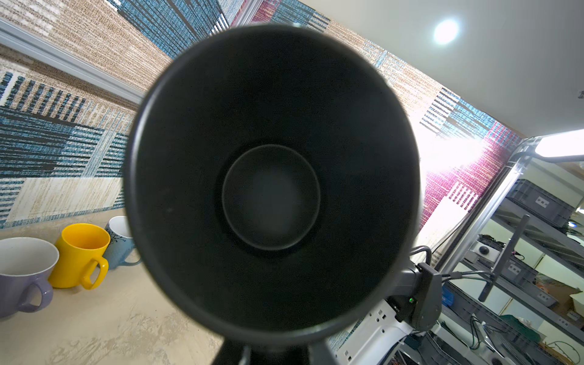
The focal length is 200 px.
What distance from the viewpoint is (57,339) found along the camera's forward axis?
350 mm

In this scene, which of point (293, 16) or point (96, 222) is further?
point (293, 16)

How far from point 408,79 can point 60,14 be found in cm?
87.4

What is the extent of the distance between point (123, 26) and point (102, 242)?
0.457 meters

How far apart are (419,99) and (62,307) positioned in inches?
40.73

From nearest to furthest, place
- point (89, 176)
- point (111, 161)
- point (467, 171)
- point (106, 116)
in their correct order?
point (106, 116), point (89, 176), point (111, 161), point (467, 171)

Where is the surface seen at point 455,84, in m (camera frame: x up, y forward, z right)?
(0.269, 0.640, 0.549)

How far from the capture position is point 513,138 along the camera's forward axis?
654mm

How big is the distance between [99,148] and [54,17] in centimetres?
30.8

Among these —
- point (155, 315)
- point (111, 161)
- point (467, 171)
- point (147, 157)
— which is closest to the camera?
point (147, 157)

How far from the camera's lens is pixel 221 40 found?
0.062m

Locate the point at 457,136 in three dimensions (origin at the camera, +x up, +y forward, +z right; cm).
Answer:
(12.1, 66.6, 58.0)

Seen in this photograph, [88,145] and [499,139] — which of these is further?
[499,139]

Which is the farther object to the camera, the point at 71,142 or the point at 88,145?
the point at 88,145

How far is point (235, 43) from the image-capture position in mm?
65

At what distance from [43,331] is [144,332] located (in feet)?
0.522

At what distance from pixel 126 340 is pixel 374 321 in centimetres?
49.6

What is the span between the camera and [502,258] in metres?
0.544

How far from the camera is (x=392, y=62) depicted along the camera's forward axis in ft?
2.222

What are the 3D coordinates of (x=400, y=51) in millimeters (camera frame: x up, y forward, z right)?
(377, 660, 388)

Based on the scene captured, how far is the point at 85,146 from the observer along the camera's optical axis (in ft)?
1.755

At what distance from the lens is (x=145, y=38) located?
513 mm

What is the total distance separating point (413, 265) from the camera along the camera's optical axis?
1.263 ft
